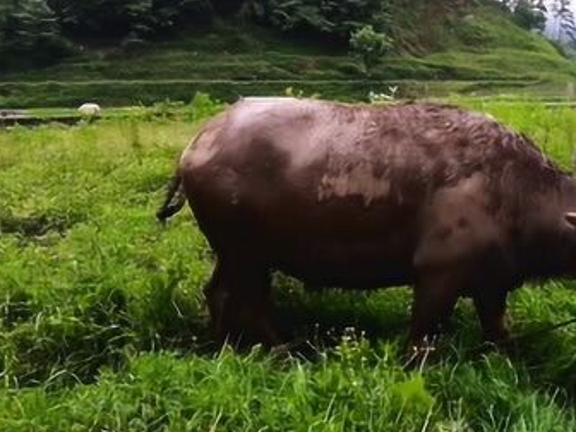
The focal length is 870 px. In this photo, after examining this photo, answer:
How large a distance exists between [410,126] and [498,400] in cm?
159

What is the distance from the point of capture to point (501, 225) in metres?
4.52

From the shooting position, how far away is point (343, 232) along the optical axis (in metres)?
4.69

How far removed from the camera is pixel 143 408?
160 inches

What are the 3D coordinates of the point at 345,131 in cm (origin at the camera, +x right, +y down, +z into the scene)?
(32, -47, 483)

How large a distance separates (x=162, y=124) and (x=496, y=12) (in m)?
60.8

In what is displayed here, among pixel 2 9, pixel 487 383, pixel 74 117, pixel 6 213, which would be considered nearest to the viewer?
pixel 487 383

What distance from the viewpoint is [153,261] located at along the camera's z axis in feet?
20.6

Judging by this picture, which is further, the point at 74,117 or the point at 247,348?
the point at 74,117

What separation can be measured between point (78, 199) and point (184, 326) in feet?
10.3

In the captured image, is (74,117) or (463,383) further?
(74,117)

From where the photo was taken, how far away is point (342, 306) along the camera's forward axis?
5.42 meters

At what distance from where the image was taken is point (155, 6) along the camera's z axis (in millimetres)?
48213

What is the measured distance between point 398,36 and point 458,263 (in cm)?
5304

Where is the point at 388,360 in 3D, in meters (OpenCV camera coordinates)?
(0.48, 0.70, 4.21)

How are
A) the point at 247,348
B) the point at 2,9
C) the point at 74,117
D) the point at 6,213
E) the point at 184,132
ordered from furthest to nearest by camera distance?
the point at 2,9
the point at 74,117
the point at 184,132
the point at 6,213
the point at 247,348

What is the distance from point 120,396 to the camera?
13.6 feet

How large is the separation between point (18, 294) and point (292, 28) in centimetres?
4730

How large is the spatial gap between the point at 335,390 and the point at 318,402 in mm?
96

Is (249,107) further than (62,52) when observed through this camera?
No

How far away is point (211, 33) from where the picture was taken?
164 feet

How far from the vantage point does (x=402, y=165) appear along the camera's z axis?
4624mm

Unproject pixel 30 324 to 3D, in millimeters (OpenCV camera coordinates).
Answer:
(-1469, 621, 5214)
